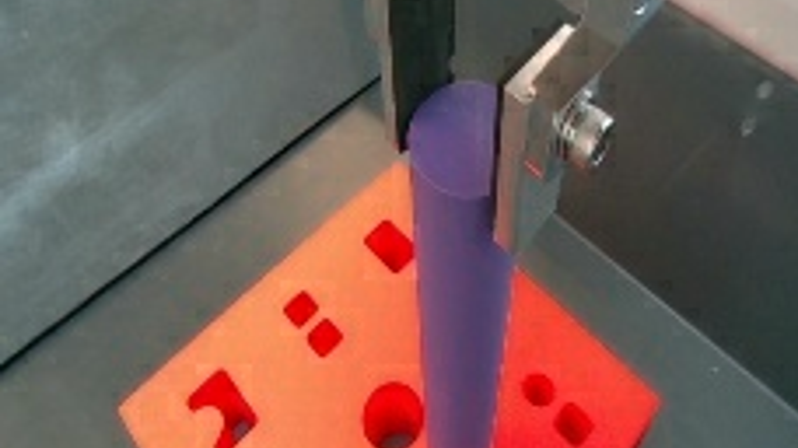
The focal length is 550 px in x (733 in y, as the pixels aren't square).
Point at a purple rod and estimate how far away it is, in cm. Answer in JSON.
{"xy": [463, 271], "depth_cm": 15.7}
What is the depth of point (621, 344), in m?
0.399
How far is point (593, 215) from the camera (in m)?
0.435
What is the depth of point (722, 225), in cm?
36.7
